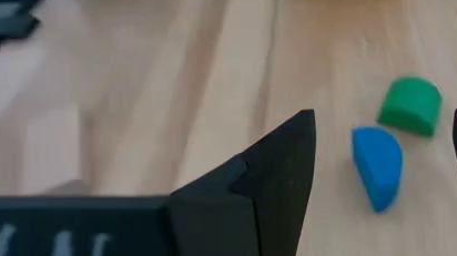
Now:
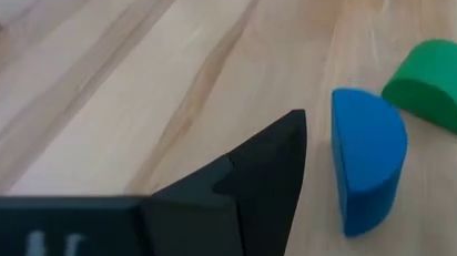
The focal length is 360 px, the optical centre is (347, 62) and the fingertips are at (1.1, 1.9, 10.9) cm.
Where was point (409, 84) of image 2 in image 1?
[395, 112]
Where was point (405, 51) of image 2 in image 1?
[386, 85]
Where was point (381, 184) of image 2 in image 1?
[393, 183]
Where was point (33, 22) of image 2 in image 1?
[114, 112]
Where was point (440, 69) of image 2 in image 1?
[414, 99]
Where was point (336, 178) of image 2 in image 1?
[364, 183]
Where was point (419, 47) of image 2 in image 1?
[396, 82]
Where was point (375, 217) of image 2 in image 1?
[391, 200]
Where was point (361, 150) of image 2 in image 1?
[377, 165]
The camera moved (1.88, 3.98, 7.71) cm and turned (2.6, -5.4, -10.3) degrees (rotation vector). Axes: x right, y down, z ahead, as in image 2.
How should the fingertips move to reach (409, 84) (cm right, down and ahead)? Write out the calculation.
In image 1: (395, 112)
Lens distortion: small
Without the rotation = (395, 112) rotated by (-2.6, 5.4, 10.3) degrees = (419, 141)
Disparity in y = 141 - 84 = 57 px
Pixels from centre = 141 - 62 = 79 px
Depth = (focal length * move down - pixels from centre * move ahead) / disparity = (360 * 3.98 - 79 * 7.71) / 57 = (1432.8 - 609.09) / 57 = 823.71 / 57 = 14.5 cm
Right of the camera = (x - centre x) * depth / focal length = (409 - 347) * 14.5 / 360 = 2.5 cm
Down from the camera = (y - centre y) * depth / focal length = (84 - 62) * 14.5 / 360 = 0.9 cm
Offset = (right, down, depth) - fingertips = (2.5, 0.9, 14.5) - (1.1, 1.9, 10.9) = (1.4, -1.0, 3.6) cm
Between the fingers? no
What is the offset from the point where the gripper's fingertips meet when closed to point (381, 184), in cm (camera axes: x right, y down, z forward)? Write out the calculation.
In image 1: (393, 183)
Lens distortion: small
Without the rotation = (393, 183) rotated by (-2.6, 5.4, 10.3) degrees = (404, 213)
Disparity in y = 213 - 184 = 29 px
Pixels from centre = 213 - 62 = 151 px
Depth = (focal length * move down - pixels from centre * move ahead) / disparity = (360 * 3.98 - 151 * 7.71) / 29 = (1432.8 - 1164.21) / 29 = 268.59 / 29 = 9.3 cm
Right of the camera = (x - centre x) * depth / focal length = (381 - 347) * 9.3 / 360 = 0.9 cm
Down from the camera = (y - centre y) * depth / focal length = (184 - 62) * 9.3 / 360 = 3.2 cm
Offset = (right, down, depth) - fingertips = (0.9, 3.2, 9.3) - (1.1, 1.9, 10.9) = (-0.2, 1.3, -1.6) cm
Between the fingers? yes
